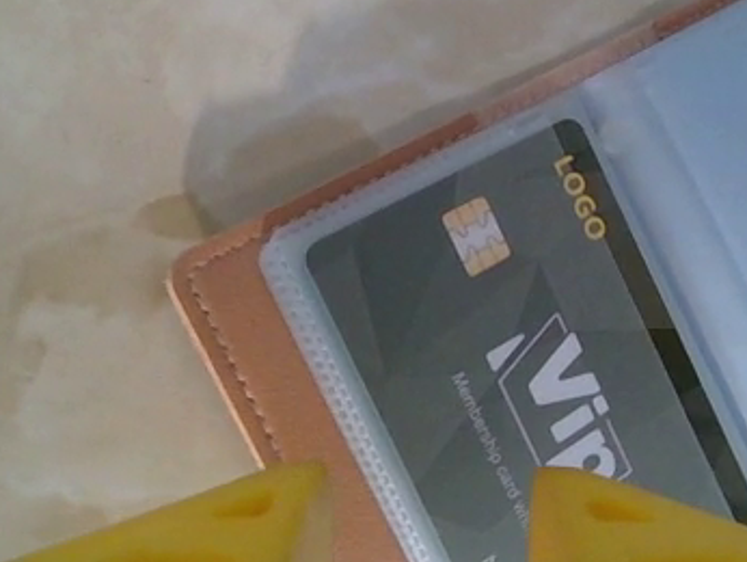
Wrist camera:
Prompt: Should the hand be moved left or right to match up with the dark grey VIP card at (504, 342)?
Response: right

Prompt: Question for the scene: gripper goes 10 cm ahead in its facing direction — is the dark grey VIP card at (504, 342) still beyond it?
Response: nope

